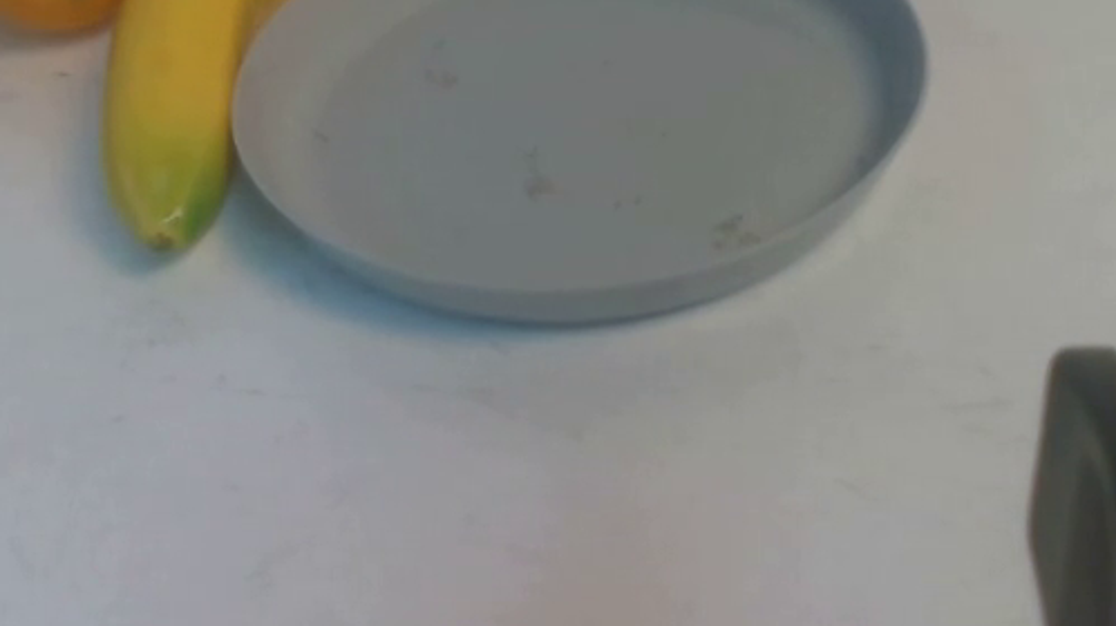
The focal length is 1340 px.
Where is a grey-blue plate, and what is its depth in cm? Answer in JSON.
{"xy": [859, 39], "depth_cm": 38.0}
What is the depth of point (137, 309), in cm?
32.0
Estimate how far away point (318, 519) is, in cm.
27.2
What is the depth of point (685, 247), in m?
0.324
